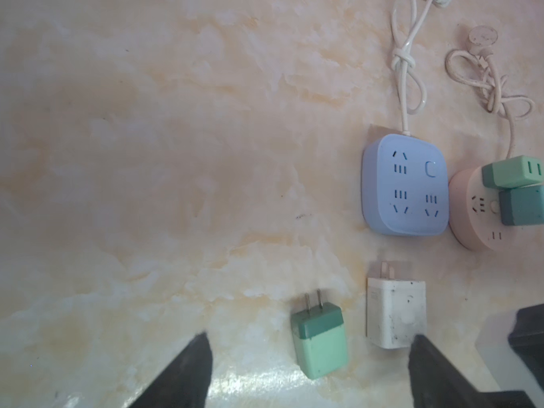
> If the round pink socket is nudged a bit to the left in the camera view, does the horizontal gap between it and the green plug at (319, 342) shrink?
yes
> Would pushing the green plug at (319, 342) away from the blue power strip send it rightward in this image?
no
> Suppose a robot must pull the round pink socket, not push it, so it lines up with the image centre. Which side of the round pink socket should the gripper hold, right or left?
left
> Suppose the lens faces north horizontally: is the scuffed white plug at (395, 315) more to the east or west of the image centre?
east
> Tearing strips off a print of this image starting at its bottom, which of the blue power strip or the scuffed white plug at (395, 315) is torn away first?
the scuffed white plug
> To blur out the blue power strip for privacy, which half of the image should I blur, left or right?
right
